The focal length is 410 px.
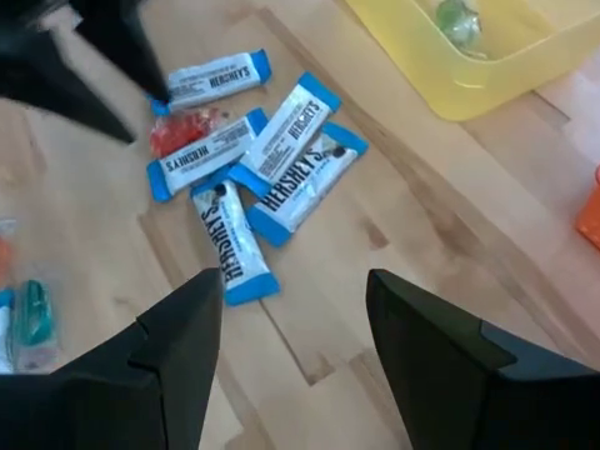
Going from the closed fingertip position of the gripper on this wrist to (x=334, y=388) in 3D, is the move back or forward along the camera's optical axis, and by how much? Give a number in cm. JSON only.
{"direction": "forward", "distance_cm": 11.6}

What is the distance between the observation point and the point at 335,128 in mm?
281

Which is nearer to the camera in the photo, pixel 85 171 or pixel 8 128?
pixel 85 171

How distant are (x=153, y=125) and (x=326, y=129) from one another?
132mm

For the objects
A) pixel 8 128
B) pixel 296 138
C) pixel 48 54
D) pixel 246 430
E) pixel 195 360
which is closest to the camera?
pixel 195 360

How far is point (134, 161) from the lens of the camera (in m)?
0.292

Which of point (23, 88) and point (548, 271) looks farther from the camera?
point (548, 271)

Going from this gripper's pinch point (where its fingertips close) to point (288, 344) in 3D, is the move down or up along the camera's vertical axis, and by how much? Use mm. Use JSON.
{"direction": "down", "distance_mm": 51}

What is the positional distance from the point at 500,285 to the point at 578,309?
39mm

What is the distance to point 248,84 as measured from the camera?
11.76 inches

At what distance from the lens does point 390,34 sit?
0.284 meters

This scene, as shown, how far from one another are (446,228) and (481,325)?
0.185 m

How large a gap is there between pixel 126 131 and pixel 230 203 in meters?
0.076

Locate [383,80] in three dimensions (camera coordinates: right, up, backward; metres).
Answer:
(0.059, 0.104, -0.297)

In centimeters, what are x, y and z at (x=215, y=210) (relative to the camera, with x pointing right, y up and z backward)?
(-5.4, 0.9, -25.7)

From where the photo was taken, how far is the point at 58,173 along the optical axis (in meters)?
0.294

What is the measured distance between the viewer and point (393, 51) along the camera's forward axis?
0.964ft

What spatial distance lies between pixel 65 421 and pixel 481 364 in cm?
5.8

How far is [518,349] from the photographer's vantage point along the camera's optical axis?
7.0 cm

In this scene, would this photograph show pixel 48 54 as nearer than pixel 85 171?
Yes

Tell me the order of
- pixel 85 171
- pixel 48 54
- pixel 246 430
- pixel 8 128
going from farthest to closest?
1. pixel 8 128
2. pixel 85 171
3. pixel 246 430
4. pixel 48 54

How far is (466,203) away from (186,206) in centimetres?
18.0

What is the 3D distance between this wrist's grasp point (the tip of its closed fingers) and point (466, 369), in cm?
4.9

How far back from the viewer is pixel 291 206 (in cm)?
25.5

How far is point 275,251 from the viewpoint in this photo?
258 millimetres

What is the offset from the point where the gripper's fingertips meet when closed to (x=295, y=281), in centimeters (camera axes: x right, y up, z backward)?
(-0.5, -1.7, -14.0)

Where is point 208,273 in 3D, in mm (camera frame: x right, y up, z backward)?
(-23, -12, -100)
